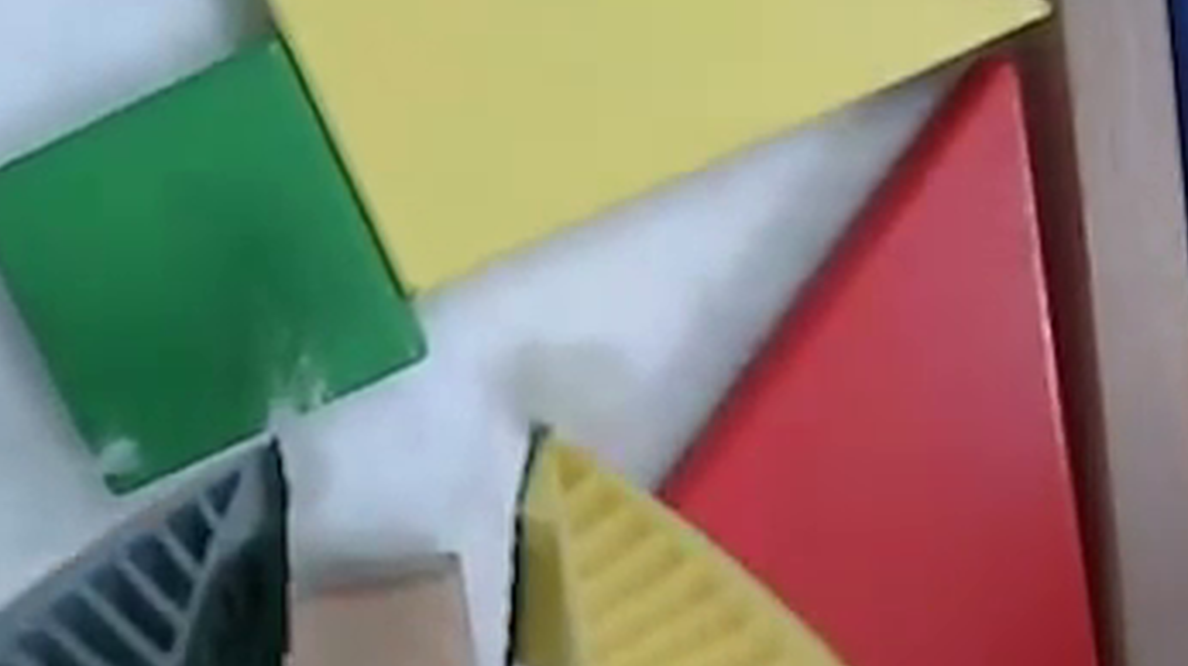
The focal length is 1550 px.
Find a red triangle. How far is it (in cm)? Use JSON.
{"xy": [928, 472], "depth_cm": 15.6}
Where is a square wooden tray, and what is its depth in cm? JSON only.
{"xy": [1083, 125], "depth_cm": 15.6}
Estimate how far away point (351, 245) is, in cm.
15.6
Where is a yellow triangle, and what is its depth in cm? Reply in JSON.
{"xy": [533, 5], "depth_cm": 15.4}
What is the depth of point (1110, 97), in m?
0.16
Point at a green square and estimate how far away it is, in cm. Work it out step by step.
Pixel: (190, 266)
Edge pixels: (36, 349), (356, 191)
Size in pixels = sqrt((356 - 36)^2 + (349 - 191)^2) = 357 px
Real size: about 3.6 cm
Depth = focal length * real size / size in pixels = 1550 * 3.6 / 357 = 15.6 cm
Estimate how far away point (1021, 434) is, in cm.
15.6
